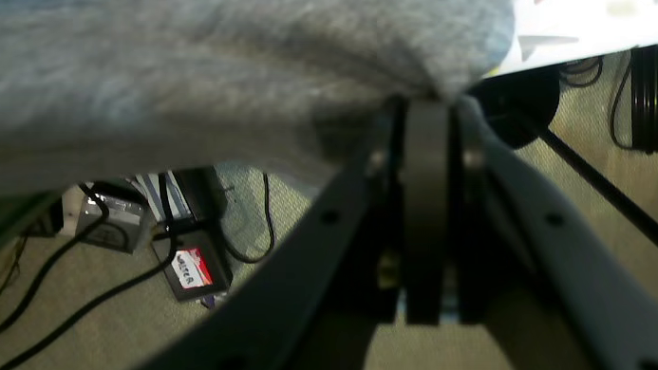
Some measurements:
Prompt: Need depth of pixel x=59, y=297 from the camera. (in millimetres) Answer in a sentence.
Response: The depth of pixel x=59, y=297 is 1042 mm.

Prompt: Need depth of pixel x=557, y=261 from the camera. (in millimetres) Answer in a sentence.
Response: The depth of pixel x=557, y=261 is 68 mm.

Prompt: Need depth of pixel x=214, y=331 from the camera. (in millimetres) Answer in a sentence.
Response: The depth of pixel x=214, y=331 is 66 mm.

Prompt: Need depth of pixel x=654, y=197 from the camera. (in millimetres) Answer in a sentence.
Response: The depth of pixel x=654, y=197 is 1039 mm.

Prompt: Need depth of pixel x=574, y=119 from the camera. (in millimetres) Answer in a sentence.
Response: The depth of pixel x=574, y=119 is 968 mm.

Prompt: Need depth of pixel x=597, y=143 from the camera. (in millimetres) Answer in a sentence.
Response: The depth of pixel x=597, y=143 is 988 mm.

